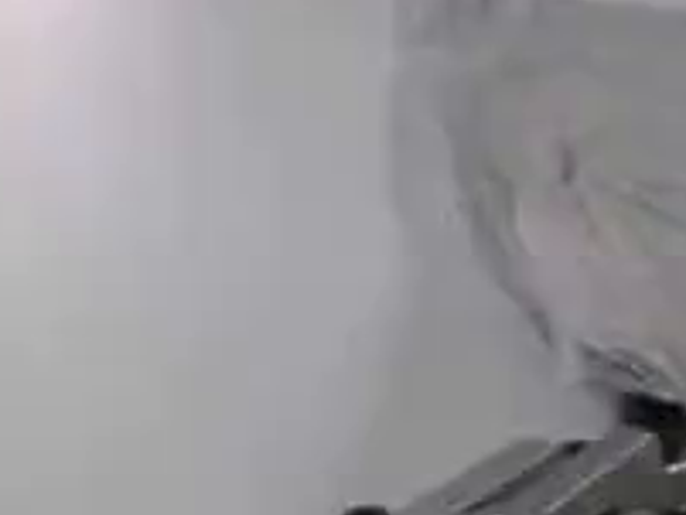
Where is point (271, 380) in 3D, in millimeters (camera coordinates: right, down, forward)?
(-14, 27, 271)

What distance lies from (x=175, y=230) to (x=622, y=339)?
0.123 m

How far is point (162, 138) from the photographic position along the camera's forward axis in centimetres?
35.8

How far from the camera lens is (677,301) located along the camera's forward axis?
29.2 cm

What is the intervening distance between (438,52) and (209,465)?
0.708 ft

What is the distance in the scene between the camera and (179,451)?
252 mm

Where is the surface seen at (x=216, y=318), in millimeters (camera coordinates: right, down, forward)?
(-28, 14, 288)

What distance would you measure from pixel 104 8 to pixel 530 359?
9.30 inches

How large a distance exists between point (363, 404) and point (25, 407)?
0.226 feet

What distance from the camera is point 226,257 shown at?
1.015ft

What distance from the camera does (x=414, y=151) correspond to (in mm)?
361

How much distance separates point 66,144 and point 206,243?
66 millimetres

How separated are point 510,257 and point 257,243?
6.7 centimetres

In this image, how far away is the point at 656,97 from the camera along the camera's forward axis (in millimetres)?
394

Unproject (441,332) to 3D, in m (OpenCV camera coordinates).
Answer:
(0.025, 0.019, 0.286)

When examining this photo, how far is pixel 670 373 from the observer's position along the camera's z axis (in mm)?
263

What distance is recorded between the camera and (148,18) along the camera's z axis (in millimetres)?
431

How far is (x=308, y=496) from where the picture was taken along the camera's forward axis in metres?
0.242
